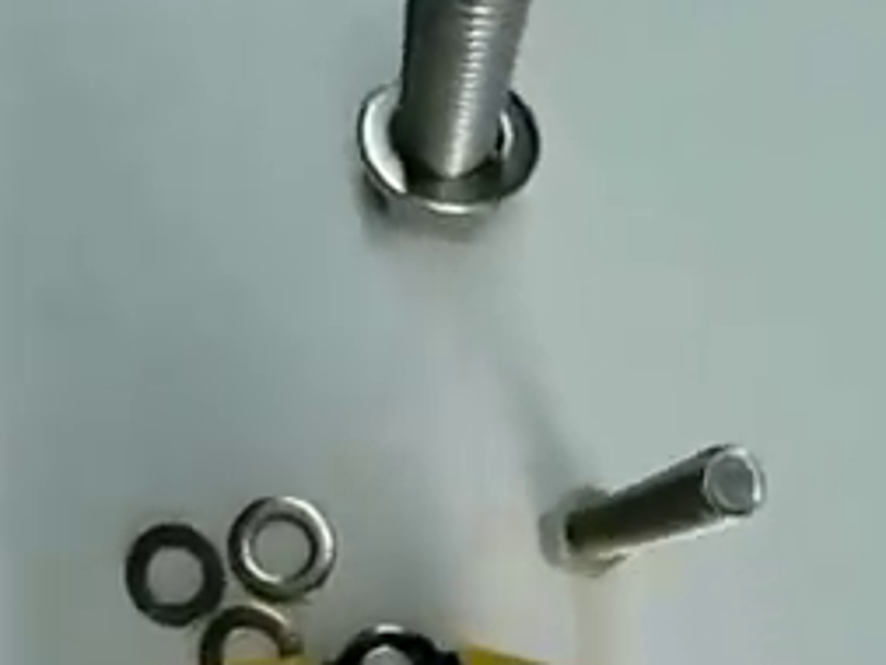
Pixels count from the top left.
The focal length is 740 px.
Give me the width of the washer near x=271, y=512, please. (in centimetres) 1.9 centimetres
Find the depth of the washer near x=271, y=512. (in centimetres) 13.4 centimetres
